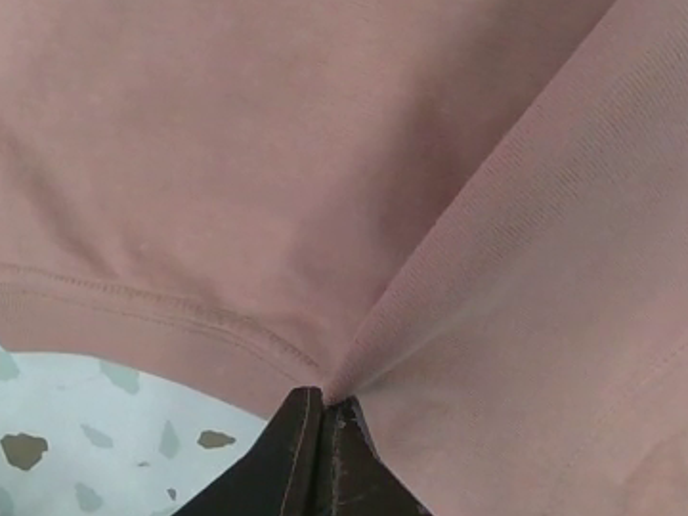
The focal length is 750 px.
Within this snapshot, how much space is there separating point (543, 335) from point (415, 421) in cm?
3.8

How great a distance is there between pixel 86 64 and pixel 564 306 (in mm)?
131

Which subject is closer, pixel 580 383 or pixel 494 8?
pixel 494 8

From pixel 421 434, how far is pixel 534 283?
4.9 cm

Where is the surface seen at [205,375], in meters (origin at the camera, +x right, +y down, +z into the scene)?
(-0.041, 0.035, 0.223)

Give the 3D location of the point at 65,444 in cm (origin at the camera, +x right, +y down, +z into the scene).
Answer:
(-9.3, 6.2, 24.9)

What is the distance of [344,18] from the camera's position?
0.564 ft

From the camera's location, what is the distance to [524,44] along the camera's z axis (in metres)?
0.167

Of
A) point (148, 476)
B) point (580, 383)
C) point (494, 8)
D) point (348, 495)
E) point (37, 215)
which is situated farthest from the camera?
point (148, 476)

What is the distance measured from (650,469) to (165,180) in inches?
6.04

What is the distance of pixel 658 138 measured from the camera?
151 mm

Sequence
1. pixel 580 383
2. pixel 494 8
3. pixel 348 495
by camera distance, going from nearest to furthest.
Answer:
pixel 348 495, pixel 494 8, pixel 580 383

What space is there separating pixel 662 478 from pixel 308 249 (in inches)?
4.60

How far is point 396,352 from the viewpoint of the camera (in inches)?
6.32

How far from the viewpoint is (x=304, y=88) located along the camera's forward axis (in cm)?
18.1

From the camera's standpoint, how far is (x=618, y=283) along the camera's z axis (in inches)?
6.78

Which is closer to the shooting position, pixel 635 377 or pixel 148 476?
pixel 635 377

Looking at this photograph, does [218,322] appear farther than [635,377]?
Yes

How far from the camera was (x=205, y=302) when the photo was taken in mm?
213

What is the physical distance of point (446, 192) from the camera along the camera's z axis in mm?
183

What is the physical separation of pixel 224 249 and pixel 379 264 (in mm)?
43

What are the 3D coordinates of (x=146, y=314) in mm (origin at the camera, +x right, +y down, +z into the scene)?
(-58, 17, 219)

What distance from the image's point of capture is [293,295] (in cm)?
20.6
